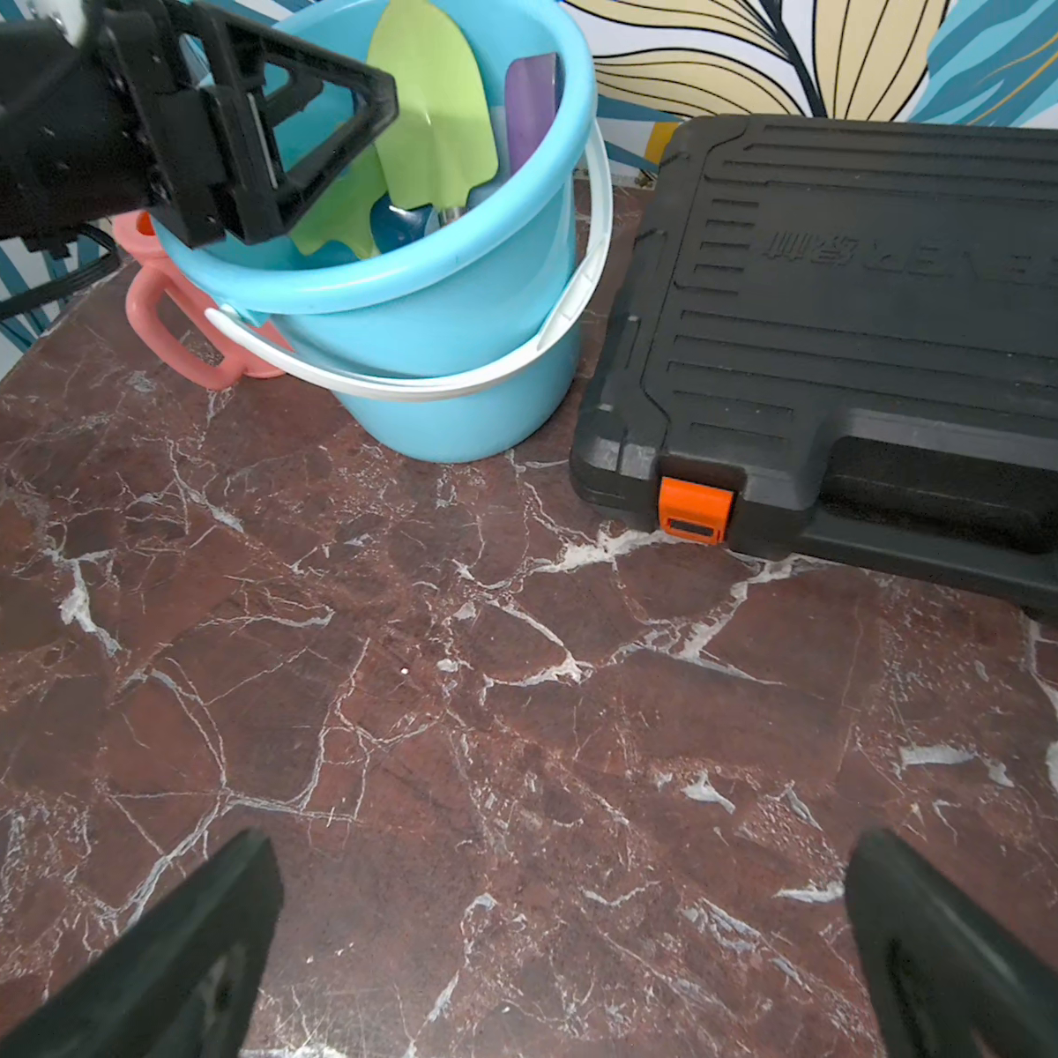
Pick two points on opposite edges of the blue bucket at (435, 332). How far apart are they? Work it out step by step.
Real size ≈ 16.6 cm
Opposite edges: (294, 375), (594, 123)
Apparent size = √((594 − 294)² + (375 − 123)²) = 392 px
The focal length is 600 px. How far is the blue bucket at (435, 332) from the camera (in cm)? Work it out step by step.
Depth = focal length × real size / apparent size = 600 × 16.6 / 392 = 25.4 cm
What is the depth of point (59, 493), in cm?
45.6
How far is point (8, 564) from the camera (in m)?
0.433
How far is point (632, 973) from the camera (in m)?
0.277
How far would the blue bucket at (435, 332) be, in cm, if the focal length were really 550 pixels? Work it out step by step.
Depth = focal length × real size / apparent size = 550 × 16.6 / 392 = 23.3 cm
